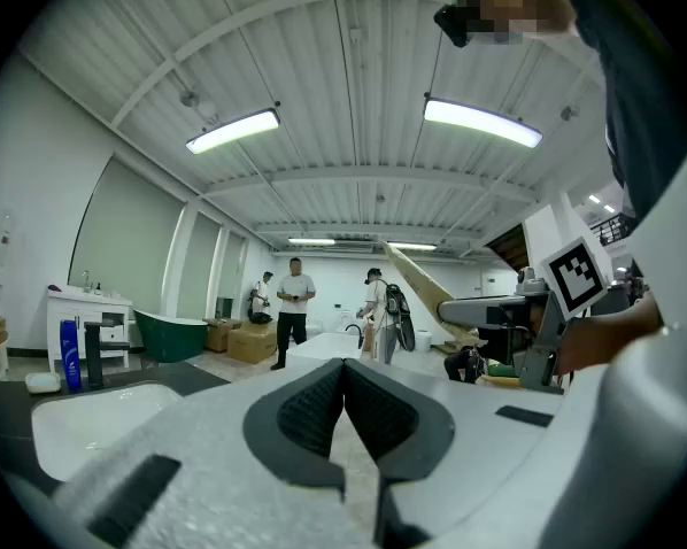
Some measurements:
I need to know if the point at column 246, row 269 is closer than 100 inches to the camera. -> No
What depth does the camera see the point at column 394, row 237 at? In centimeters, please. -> 425.8 centimeters
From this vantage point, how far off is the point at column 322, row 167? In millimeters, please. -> 2194 millimeters
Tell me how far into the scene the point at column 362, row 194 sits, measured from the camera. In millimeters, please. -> 2784 millimeters
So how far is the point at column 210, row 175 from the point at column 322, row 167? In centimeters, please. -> 195.9 centimeters
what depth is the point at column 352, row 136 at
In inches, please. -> 65.4 inches
